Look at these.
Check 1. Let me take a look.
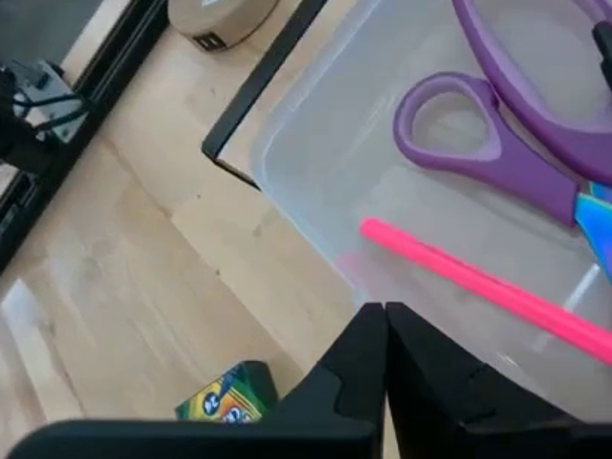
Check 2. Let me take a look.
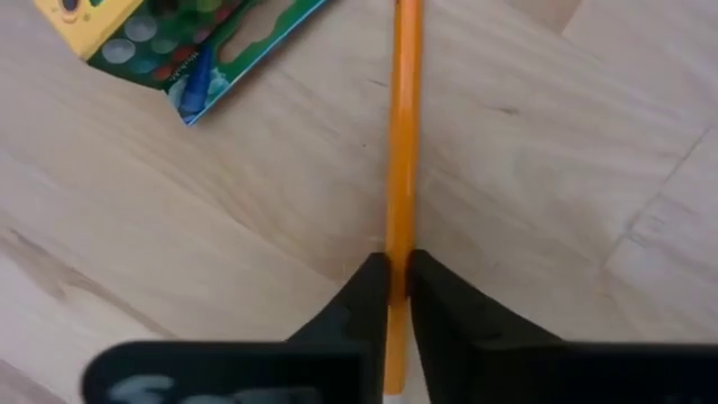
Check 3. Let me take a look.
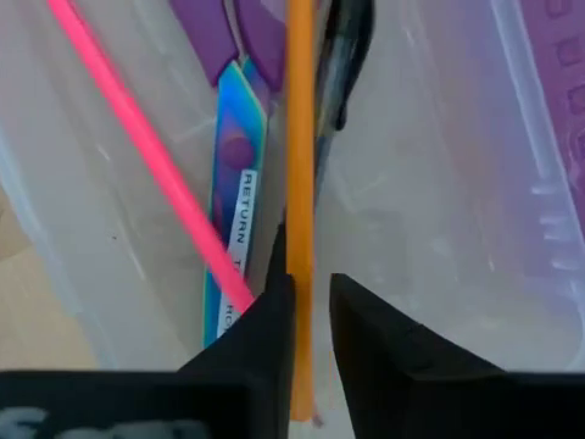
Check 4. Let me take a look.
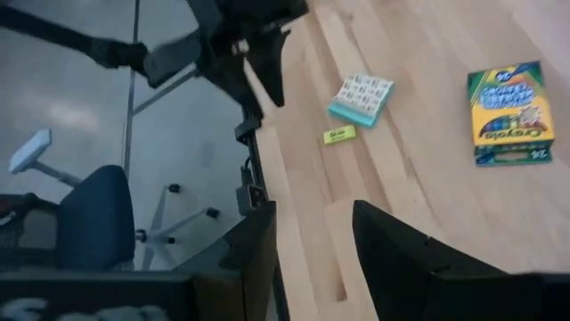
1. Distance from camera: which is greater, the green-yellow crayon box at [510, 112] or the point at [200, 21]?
Farther: the green-yellow crayon box at [510, 112]
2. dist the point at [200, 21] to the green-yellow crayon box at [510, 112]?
About 34.8 centimeters.
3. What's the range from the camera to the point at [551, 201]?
Its depth is about 30.5 centimeters.
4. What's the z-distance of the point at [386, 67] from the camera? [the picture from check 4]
The camera is 44.8 centimeters from the point at [386, 67].
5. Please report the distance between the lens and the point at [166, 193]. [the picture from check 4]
About 185.2 centimeters.
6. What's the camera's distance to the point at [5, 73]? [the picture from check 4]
433.3 centimeters.
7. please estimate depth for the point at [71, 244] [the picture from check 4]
I'd say 129.2 centimeters.
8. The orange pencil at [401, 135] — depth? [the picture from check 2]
9.0 centimeters.
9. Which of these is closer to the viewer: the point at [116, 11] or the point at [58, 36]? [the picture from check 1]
The closer one is the point at [116, 11].
